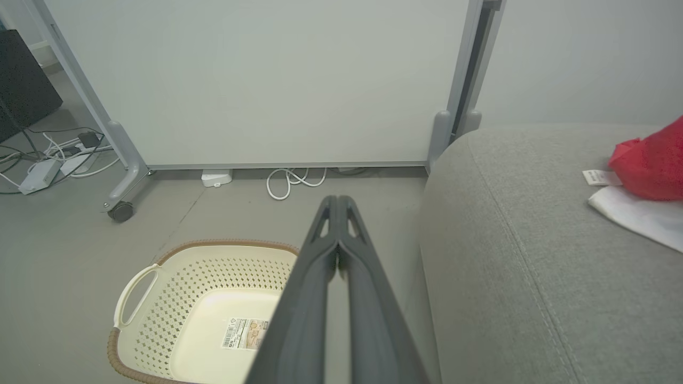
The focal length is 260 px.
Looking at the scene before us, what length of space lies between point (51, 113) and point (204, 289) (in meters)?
1.87

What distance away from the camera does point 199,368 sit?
46.0cm

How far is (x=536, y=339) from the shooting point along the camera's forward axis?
7.66 inches

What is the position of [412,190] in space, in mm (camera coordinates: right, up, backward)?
(228, 0, -813)

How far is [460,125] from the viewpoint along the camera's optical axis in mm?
708

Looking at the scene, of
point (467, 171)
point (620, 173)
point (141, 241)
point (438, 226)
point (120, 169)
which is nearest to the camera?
point (620, 173)

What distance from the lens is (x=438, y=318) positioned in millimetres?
362

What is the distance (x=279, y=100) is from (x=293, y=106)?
0.04m

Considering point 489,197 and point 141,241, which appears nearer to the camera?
point 489,197

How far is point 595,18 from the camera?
0.51 metres

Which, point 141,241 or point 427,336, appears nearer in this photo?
point 427,336

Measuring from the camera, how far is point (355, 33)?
1.878 ft

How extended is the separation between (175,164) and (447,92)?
84.7cm

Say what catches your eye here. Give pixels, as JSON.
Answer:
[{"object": "clothing", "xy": [648, 165]}]

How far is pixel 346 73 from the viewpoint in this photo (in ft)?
2.06

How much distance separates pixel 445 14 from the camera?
538mm

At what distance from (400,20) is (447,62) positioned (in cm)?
14.8

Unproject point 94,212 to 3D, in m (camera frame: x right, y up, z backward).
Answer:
(-0.786, -0.070, -0.808)
